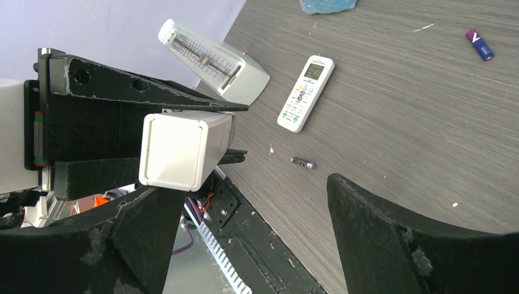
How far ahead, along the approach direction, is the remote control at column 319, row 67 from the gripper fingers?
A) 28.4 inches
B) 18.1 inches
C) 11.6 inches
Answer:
C
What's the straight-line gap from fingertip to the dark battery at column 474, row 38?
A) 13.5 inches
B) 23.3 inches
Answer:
A
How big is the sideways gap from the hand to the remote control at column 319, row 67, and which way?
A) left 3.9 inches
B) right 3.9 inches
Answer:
B
